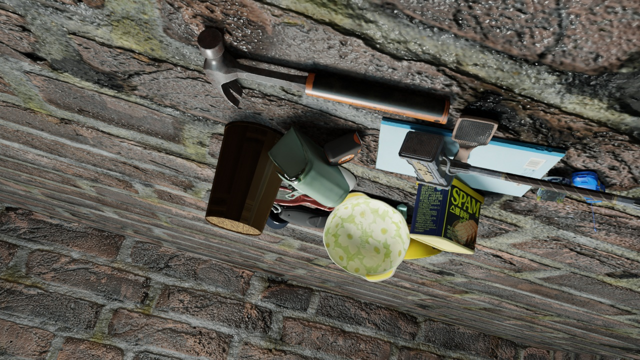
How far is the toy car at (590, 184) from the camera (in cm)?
67.8
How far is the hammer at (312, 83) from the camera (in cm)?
59.5
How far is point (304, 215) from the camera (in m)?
1.09
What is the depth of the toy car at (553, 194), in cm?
70.3
